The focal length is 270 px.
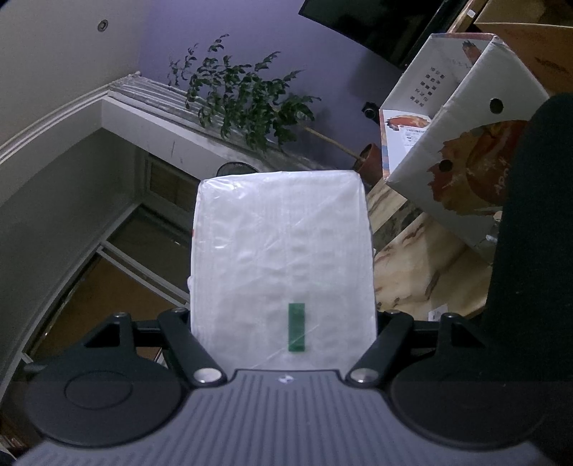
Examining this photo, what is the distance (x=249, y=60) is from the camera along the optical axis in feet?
5.229

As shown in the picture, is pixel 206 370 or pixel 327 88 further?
pixel 327 88

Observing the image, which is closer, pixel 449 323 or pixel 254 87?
pixel 449 323

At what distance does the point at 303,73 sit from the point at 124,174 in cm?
256.0

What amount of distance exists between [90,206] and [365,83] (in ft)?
10.143

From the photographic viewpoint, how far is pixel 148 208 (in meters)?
3.261

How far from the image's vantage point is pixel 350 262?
0.302 ft

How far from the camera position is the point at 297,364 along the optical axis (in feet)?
0.275

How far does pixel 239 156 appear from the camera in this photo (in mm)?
1793

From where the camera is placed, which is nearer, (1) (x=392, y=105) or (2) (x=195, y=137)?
(1) (x=392, y=105)

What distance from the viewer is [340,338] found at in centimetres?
8.6

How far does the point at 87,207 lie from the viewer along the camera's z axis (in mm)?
2466

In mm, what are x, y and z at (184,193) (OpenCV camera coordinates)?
(-1296, -508, 3118)

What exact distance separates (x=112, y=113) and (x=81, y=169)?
0.841m

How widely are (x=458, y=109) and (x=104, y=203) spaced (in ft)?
11.795

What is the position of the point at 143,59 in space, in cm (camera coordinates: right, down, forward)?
(-131.6, -158.3, 176.7)

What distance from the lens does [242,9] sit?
1344 mm

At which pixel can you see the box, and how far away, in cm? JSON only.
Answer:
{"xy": [462, 151], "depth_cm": 22.5}
